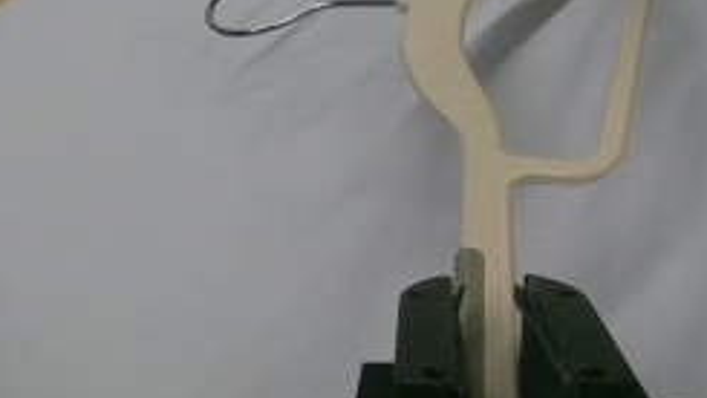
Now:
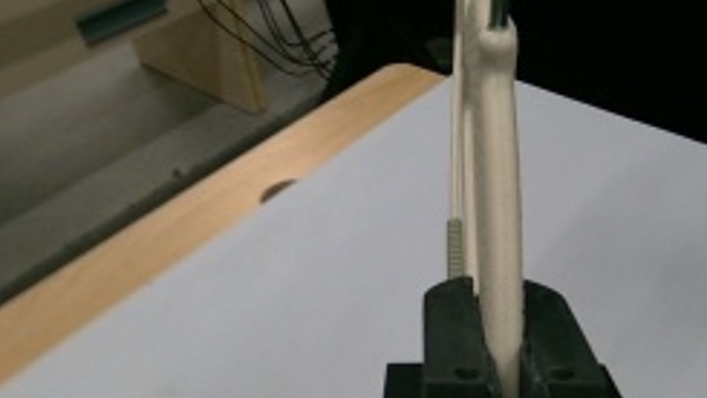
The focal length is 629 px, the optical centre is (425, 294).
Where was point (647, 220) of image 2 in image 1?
out of view
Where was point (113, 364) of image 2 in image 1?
[88, 5]
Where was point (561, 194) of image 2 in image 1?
out of view
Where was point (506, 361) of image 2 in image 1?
moved
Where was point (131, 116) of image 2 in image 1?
out of view
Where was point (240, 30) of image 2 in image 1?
out of view
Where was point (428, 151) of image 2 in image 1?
out of view
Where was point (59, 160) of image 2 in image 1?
out of view
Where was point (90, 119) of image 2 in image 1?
out of view
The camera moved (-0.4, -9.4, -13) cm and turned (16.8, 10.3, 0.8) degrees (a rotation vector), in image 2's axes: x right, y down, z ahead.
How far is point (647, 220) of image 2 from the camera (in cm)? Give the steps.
In image 1: out of view, so can't triangulate
Estimated depth ≈ 48.3 cm
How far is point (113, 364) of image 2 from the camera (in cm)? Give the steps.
In image 1: (88, 5)
Lens distortion: small
With the camera's turn undone = (88, 5) rotated by (-16.8, -10.3, -0.8) degrees = (-38, 192)
Disparity in y = 192 - 364 = -172 px
Pixels from centre = 192 - 294 = -102 px
Depth = (focal length · move down - pixels from centre · move ahead) / disparity = (629 · (-9.4) - (-102) · (-13)) / (-172) = (-5912.6 - 1326) / (-172) = -7238.6 / (-172) = 42.1 cm
